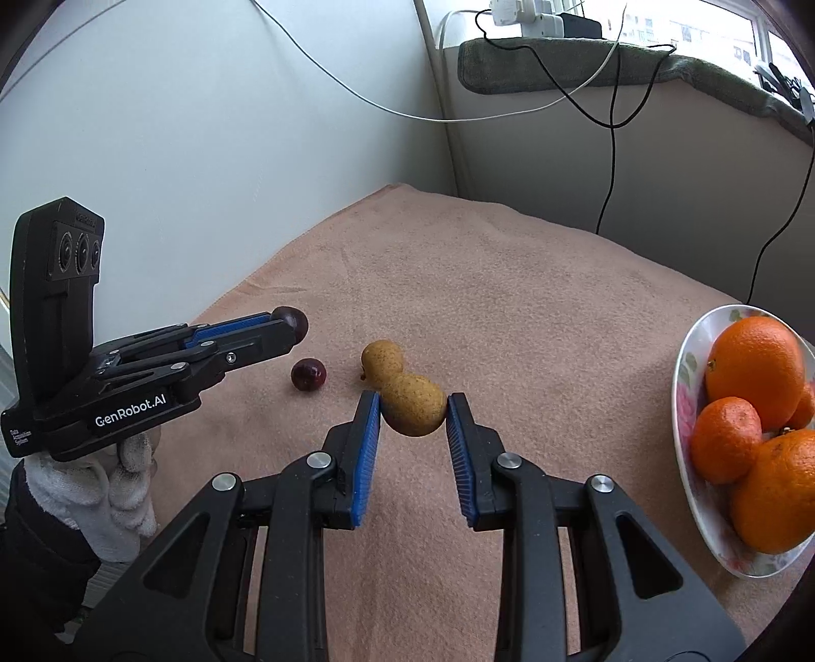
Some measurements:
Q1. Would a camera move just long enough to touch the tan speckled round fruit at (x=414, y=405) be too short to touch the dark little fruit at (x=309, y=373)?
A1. yes

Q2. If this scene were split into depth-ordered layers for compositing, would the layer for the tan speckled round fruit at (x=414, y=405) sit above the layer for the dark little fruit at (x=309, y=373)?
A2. yes

